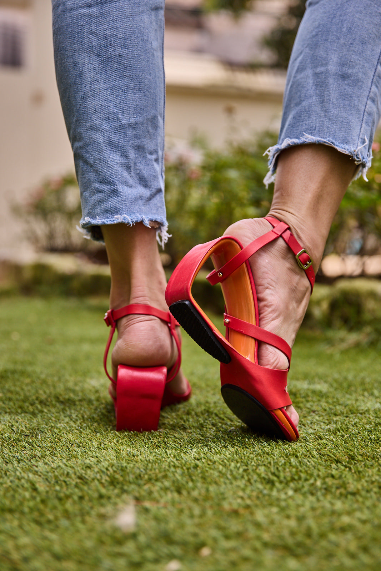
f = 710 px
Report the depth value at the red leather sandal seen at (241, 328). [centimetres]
about 66.3 cm
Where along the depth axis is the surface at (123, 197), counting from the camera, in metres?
about 0.673 m
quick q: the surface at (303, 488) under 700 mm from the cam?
yes
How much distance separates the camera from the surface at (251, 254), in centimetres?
about 65.4 cm
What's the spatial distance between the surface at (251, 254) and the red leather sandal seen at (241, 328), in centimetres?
about 7.0 cm
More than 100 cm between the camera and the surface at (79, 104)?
no
